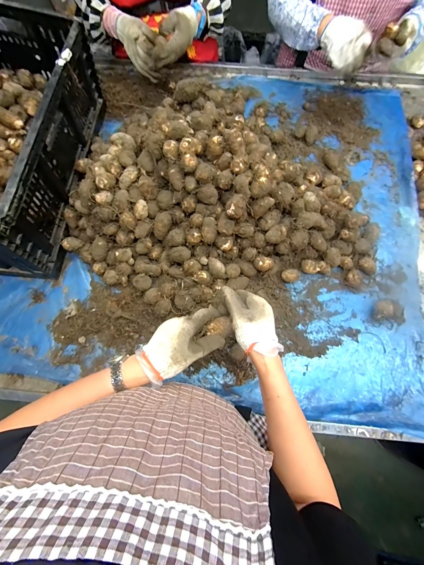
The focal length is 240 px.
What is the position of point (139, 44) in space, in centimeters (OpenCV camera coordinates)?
(-19.5, -63.7, 63.7)

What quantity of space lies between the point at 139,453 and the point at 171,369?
129 millimetres

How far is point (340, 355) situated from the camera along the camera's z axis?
1.786ft

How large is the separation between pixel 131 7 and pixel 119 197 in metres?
0.608

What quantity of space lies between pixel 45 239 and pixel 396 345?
85.0 centimetres

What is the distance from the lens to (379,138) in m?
0.731

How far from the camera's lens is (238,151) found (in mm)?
510

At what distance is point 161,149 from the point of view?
50.5 centimetres

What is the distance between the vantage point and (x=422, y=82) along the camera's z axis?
2.559 feet

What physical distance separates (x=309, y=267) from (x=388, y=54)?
0.540 m

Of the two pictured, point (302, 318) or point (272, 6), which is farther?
point (272, 6)

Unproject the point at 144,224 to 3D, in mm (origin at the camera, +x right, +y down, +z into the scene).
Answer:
(-158, -136, 556)

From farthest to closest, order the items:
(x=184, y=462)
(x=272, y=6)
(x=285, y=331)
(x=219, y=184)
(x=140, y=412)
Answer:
(x=272, y=6) → (x=285, y=331) → (x=219, y=184) → (x=140, y=412) → (x=184, y=462)

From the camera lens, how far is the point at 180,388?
378 millimetres

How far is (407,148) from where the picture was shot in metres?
0.708

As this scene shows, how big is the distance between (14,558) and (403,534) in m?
1.556

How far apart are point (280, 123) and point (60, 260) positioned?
30.01 inches

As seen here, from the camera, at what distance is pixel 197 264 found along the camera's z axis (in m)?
0.567

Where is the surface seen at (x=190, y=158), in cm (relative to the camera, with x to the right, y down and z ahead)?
(-4.3, -24.7, 47.5)

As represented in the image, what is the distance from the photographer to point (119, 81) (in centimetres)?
76.6

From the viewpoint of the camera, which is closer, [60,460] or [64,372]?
[60,460]

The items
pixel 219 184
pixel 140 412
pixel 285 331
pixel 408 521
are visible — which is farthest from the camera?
pixel 408 521

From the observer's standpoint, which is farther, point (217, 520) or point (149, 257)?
point (149, 257)
